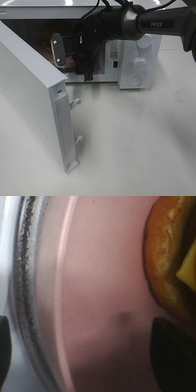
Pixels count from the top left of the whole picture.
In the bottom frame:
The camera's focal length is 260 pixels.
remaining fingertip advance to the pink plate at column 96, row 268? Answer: 3.9 centimetres from the fingertips.
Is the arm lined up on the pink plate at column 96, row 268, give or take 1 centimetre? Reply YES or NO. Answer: NO.
